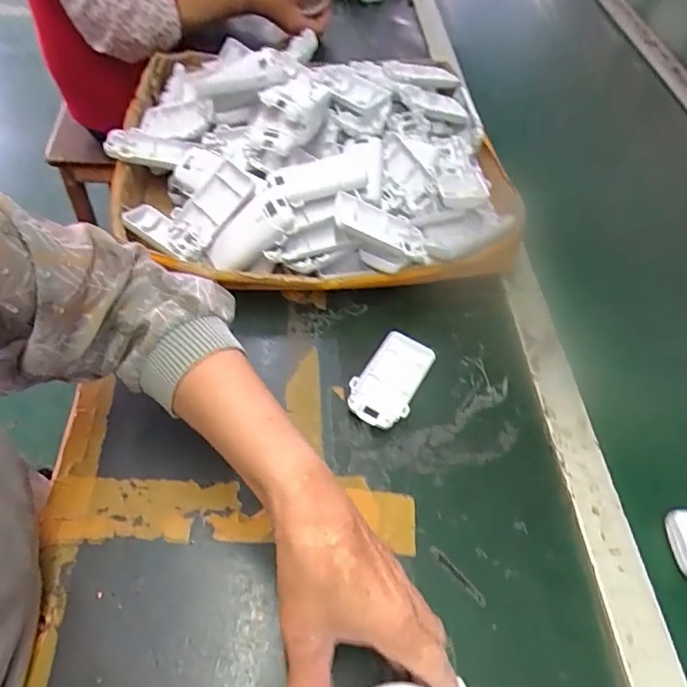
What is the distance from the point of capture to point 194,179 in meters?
0.512

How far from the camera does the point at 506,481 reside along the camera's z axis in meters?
0.428

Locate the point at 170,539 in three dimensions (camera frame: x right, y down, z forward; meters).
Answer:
(-0.124, 0.140, 0.379)

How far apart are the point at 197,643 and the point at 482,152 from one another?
0.551 m

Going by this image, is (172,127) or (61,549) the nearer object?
(61,549)

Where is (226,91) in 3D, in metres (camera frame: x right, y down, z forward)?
(-0.122, -0.262, 0.549)

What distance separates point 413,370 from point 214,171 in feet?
0.868

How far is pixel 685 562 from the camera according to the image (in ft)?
1.285

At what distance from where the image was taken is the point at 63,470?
1.295 feet

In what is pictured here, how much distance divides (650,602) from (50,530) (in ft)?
1.408

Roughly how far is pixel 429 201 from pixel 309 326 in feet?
0.591

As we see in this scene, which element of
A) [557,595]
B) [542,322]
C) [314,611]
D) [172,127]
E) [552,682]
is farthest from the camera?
[172,127]

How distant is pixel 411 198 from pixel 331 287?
13.2 centimetres

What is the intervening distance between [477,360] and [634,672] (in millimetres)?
260

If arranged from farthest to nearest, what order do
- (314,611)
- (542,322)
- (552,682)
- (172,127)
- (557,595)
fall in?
(172,127), (542,322), (557,595), (552,682), (314,611)

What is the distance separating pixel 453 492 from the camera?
0.419 m

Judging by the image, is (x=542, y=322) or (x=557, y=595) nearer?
(x=557, y=595)

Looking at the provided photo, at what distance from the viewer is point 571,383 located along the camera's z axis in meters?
0.479

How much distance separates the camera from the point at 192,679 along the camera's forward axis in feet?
1.087

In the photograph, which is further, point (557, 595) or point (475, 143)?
point (475, 143)

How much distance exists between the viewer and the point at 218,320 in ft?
1.162

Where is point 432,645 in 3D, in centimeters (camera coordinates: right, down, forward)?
(4.9, 16.7, 29.2)

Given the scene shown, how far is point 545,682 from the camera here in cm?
34.9
